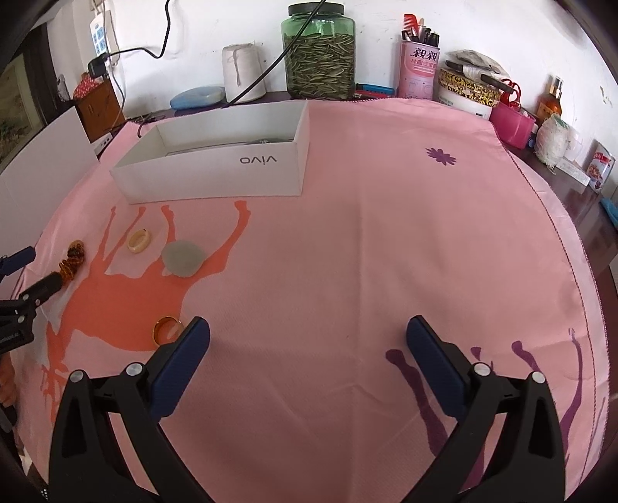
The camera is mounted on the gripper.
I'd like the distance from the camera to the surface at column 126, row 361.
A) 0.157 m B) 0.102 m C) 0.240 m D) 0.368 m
B)
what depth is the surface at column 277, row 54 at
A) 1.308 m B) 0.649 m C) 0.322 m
C)
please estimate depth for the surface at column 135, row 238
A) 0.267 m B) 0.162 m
B)
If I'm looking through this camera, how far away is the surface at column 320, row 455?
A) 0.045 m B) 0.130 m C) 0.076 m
C)
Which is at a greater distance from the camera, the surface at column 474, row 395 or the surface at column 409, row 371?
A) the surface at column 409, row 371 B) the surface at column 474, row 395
A)
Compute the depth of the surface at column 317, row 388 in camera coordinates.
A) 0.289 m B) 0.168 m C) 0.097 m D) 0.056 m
C)
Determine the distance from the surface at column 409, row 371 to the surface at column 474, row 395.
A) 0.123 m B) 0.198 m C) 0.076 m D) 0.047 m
D)
